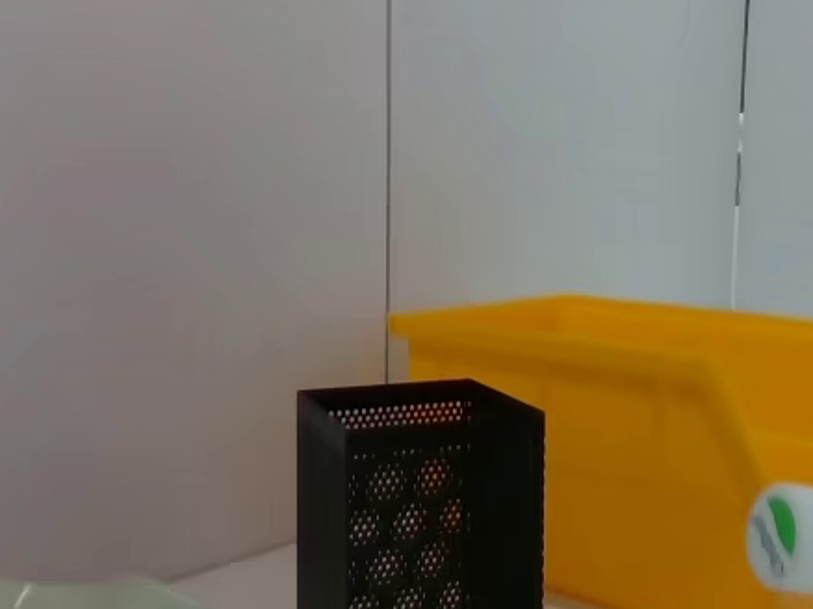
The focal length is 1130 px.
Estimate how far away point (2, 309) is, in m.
0.44
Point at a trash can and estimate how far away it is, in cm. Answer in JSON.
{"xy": [676, 481], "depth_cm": 44.9}
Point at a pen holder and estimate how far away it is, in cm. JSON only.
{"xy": [420, 574], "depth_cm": 36.9}
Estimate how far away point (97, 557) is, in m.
0.48
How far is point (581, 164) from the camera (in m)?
0.74
